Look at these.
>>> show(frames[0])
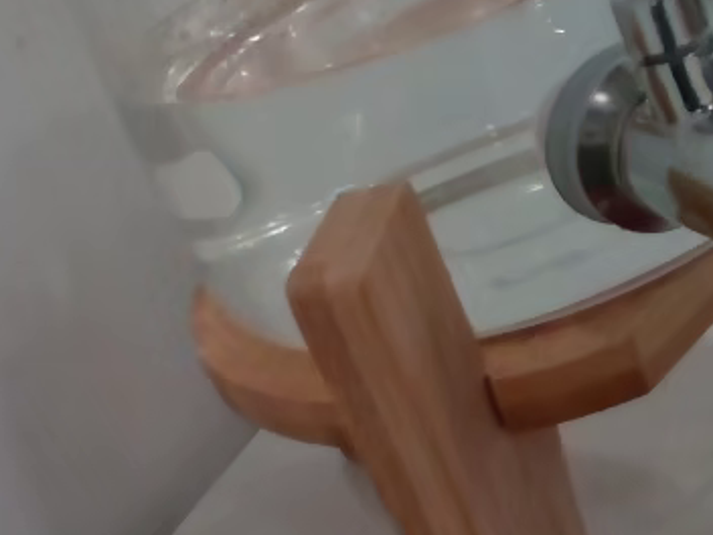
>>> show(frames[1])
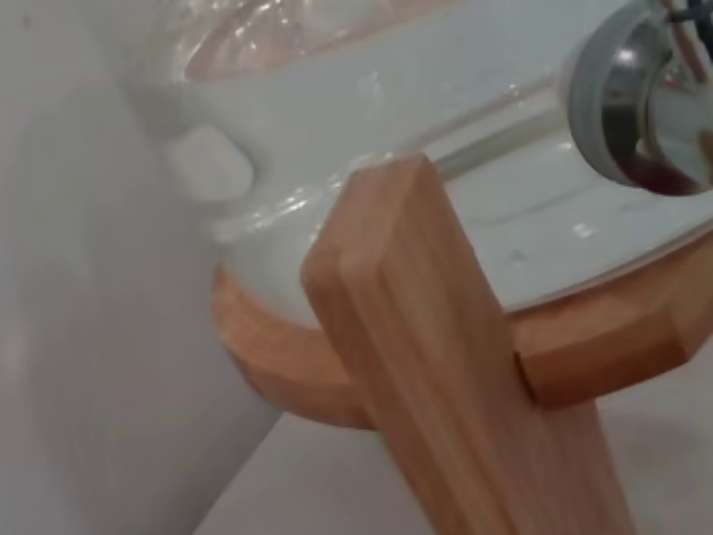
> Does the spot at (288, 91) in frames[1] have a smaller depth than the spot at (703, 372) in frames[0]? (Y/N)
Y
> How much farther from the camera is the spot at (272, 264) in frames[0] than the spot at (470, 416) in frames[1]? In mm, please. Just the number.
52
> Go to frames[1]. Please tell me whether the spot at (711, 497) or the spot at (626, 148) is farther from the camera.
spot at (711, 497)
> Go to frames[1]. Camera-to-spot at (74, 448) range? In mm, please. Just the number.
371
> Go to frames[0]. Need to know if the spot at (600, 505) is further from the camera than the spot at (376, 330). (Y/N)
Y
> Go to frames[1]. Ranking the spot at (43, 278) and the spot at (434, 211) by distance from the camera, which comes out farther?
spot at (43, 278)
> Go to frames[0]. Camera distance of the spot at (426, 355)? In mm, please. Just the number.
204
